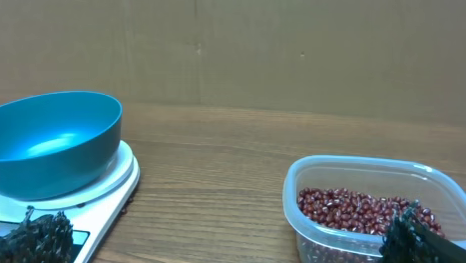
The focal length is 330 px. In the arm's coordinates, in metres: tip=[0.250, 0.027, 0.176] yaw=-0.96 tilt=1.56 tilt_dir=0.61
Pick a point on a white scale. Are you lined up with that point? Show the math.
White scale: pixel (91, 206)
Where the gripper would land if it went straight down: below the image
Error right in the image ≈ -0.149 m
Error up in the image ≈ 0.200 m
Image right, in the arm's axes = (cos(yaw), sin(yaw)) = (cos(-0.96), sin(-0.96)) = (0.574, -0.819)
Image up, in the arm's axes = (-sin(yaw), cos(yaw)) = (0.819, 0.574)
Move = error right × image right + error up × image up = -0.149 × (0.574, -0.819) + 0.200 × (0.819, 0.574) = (0.078, 0.237) m
Target = tip + move = (0.250, 0.027) + (0.078, 0.237) = (0.328, 0.264) m
Length of the move = √(0.078² + 0.237²) = 0.250 m
Lined up (within 0.02 m)? 0.250 ≥ 0.02, so no
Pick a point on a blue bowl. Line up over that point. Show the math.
Blue bowl: pixel (36, 146)
Where the gripper would land if it went straight down: below the image
Error right in the image ≈ -0.250 m
Error up in the image ≈ 0.283 m
Image right, in the arm's axes = (cos(yaw), sin(yaw)) = (cos(-0.96), sin(-0.96)) = (0.574, -0.819)
Image up, in the arm's axes = (-sin(yaw), cos(yaw)) = (0.819, 0.574)
Move = error right × image right + error up × image up = -0.250 × (0.574, -0.819) + 0.283 × (0.819, 0.574) = (0.088, 0.367) m
Target = tip + move = (0.250, 0.027) + (0.088, 0.367) = (0.338, 0.394) m
Length of the move = √(0.088² + 0.367²) = 0.377 m
Already lined up (within 0.02 m)? 0.377 ≥ 0.02, so no
